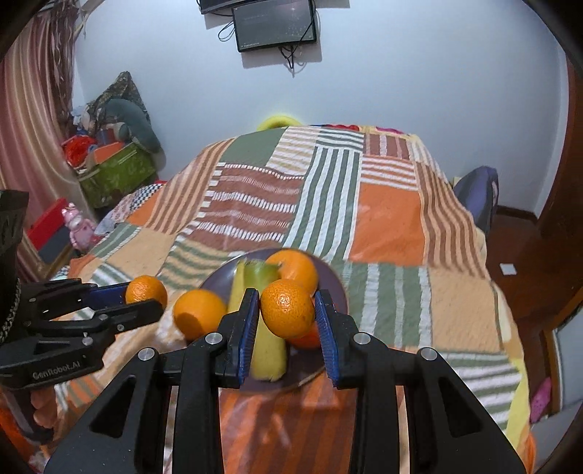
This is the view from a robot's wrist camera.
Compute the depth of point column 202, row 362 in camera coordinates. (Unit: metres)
It's 0.065 m away.
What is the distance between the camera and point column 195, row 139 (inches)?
It's roughly 49.6 in from the lens.
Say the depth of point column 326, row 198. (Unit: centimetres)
Looks like 38.2 cm.
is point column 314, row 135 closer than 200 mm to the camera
no
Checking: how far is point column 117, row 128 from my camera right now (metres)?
The depth is 1.019 m.
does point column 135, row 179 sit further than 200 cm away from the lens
no
